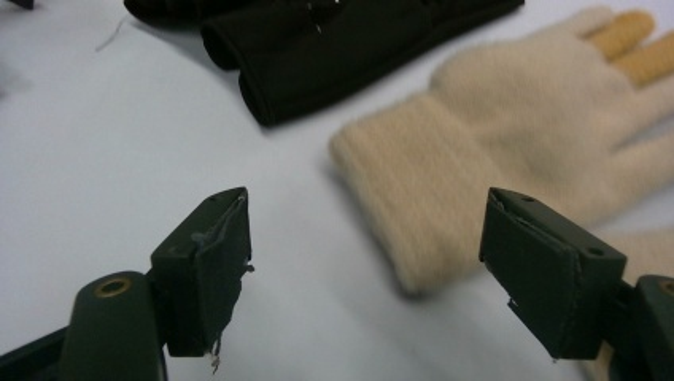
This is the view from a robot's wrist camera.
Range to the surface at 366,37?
18.5 centimeters
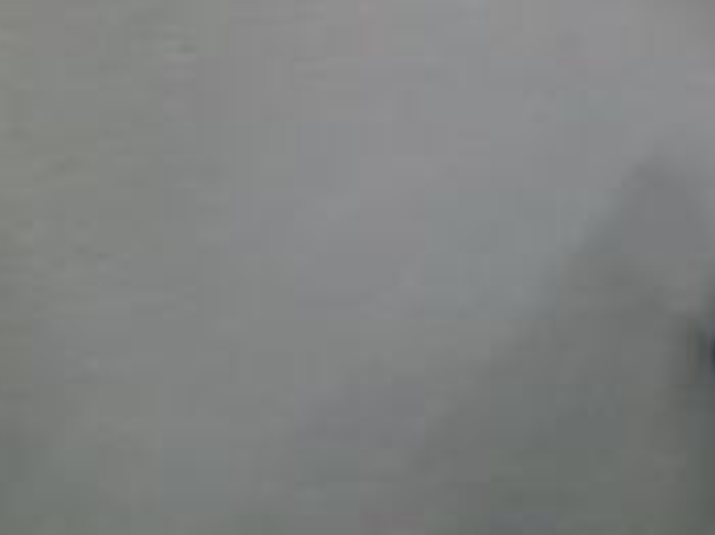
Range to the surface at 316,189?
10.4 centimeters
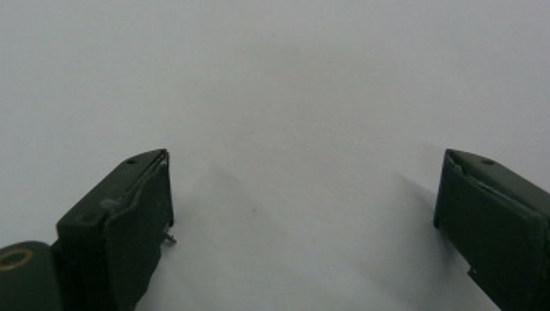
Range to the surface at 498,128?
12.8 centimeters
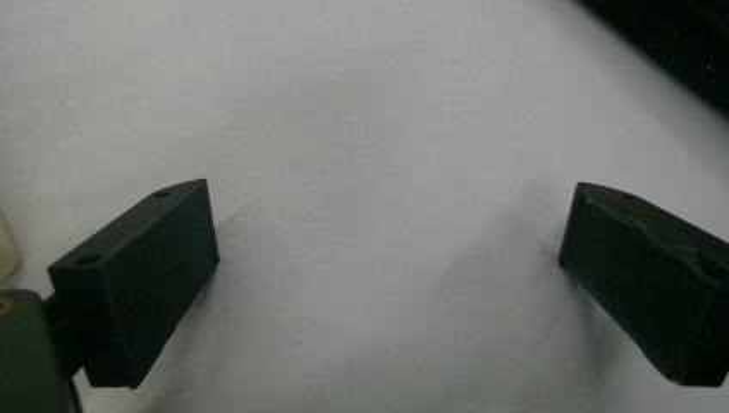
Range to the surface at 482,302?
9.3 centimeters
